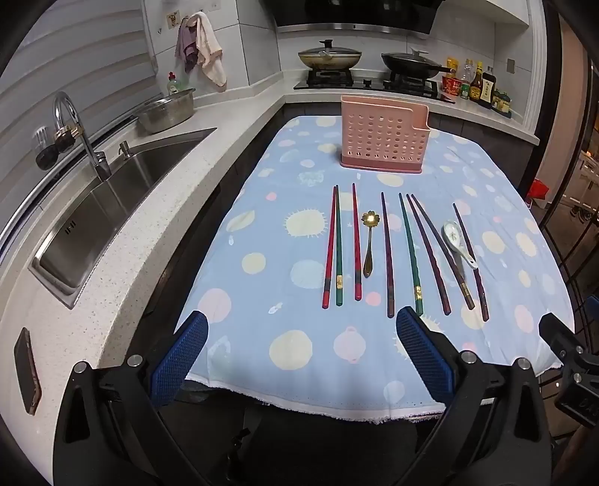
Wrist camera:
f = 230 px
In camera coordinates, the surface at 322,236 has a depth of 33.7 cm.
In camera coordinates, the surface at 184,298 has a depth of 32.2 cm.
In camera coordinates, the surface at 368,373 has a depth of 20.2 cm.
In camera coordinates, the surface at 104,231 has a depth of 54.3 cm.
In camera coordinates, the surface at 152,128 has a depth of 66.2 cm.
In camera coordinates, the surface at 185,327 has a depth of 8.8 cm.
